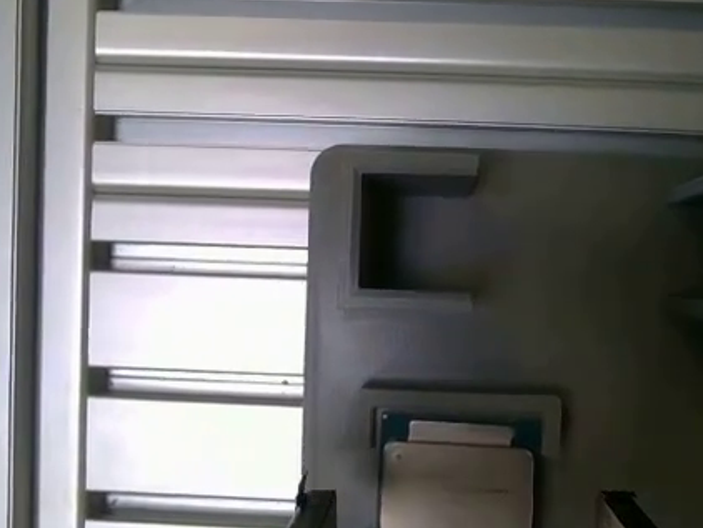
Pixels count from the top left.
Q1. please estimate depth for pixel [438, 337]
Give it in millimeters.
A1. About 193 mm.

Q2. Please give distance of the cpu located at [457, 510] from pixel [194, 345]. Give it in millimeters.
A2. Around 95 mm.

